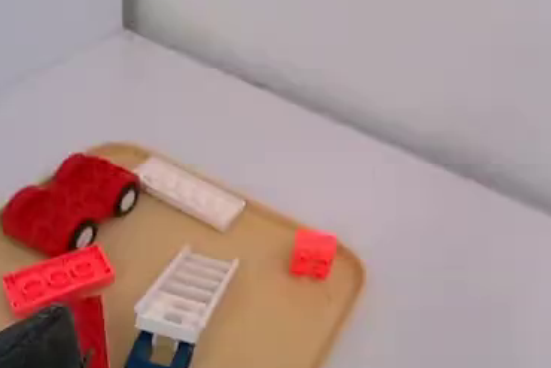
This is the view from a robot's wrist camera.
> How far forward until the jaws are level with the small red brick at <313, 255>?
around 28.4 centimeters
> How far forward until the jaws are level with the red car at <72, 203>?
around 28.8 centimeters
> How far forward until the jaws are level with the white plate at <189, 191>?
around 34.4 centimeters
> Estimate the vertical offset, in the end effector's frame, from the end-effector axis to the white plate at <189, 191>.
down 19.6 centimeters
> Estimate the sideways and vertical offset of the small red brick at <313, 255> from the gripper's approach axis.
left 3.7 centimeters / down 21.5 centimeters
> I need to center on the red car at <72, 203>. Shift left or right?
left
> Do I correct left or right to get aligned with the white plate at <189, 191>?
left
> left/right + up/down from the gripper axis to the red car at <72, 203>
left 21.5 centimeters / down 17.0 centimeters
